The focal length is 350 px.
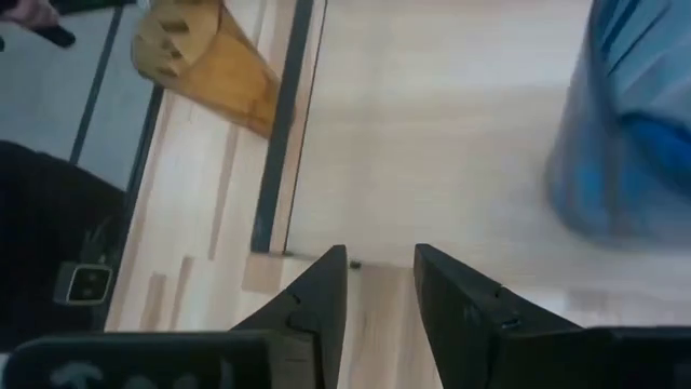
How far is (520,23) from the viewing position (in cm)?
21.0

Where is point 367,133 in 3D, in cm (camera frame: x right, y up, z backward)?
(1.4, 4.0, -22.5)

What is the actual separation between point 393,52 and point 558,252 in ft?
0.51

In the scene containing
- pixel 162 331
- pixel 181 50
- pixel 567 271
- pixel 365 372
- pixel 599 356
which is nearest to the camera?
pixel 599 356

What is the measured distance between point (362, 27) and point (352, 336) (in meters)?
0.27

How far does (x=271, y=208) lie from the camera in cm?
19.6

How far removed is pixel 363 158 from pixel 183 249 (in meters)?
0.30

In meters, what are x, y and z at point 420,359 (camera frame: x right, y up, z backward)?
(0.066, -0.145, -0.312)

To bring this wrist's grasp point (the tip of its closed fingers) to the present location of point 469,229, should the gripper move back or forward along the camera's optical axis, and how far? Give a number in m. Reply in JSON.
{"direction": "forward", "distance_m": 0.083}

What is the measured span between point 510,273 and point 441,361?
11.6cm

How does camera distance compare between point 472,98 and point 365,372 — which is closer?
point 472,98

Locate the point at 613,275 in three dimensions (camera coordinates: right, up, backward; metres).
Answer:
(0.129, -0.038, -0.167)

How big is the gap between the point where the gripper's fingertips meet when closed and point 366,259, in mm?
99

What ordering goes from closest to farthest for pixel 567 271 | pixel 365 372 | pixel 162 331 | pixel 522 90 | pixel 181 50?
pixel 567 271 < pixel 522 90 < pixel 181 50 < pixel 365 372 < pixel 162 331

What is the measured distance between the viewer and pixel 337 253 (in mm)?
96

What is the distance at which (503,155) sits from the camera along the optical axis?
0.20 meters

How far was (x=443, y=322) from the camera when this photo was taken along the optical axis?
0.266 ft

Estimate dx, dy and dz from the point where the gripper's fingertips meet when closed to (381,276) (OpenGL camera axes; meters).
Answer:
(0.024, -0.058, -0.230)

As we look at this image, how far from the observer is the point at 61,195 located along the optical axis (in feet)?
1.49

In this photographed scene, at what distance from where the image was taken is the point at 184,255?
416 mm

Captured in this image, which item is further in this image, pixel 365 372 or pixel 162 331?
pixel 162 331

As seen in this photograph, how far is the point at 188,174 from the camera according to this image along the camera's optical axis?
1.454 ft

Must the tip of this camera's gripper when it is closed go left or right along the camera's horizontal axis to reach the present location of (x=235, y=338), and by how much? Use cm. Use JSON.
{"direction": "left", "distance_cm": 2.2}

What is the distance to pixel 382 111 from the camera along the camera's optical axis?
0.23 metres

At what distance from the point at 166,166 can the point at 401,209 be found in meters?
0.37

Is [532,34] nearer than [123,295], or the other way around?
[532,34]

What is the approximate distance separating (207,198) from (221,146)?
2.64 inches
